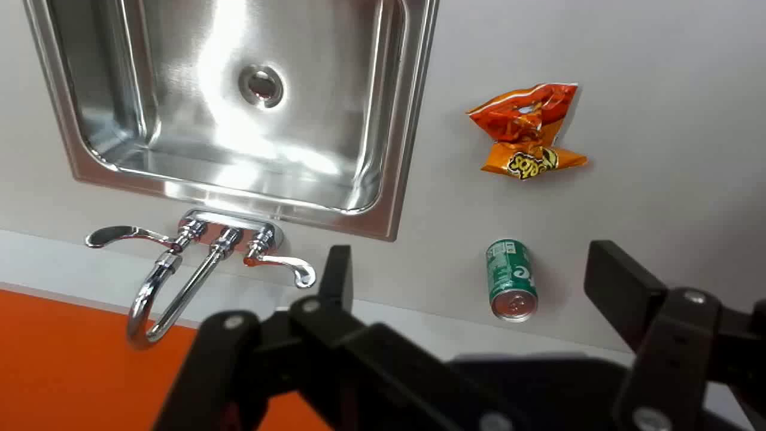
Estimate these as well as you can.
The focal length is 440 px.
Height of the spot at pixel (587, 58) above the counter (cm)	0.0
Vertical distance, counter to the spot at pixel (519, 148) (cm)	4.6
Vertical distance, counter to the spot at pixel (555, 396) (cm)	44.8
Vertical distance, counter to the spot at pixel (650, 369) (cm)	44.4
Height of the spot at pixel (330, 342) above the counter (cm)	44.0
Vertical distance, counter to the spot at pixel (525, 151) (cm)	4.7
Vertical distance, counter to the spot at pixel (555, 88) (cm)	2.1
